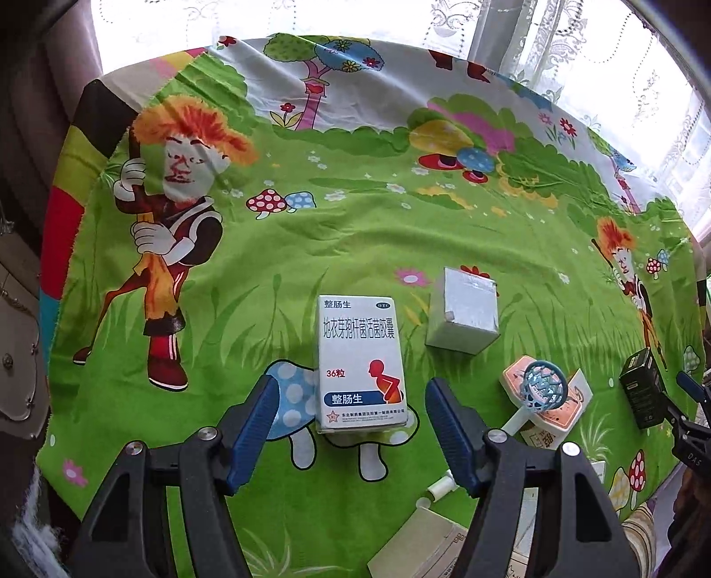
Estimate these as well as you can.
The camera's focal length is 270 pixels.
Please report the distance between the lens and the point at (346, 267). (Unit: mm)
206mm
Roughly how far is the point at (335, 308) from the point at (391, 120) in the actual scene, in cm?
28.6cm
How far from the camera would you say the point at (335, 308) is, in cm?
13.7cm
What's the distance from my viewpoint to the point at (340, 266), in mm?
206mm
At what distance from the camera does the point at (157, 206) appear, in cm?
17.2cm
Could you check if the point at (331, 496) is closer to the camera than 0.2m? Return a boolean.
true
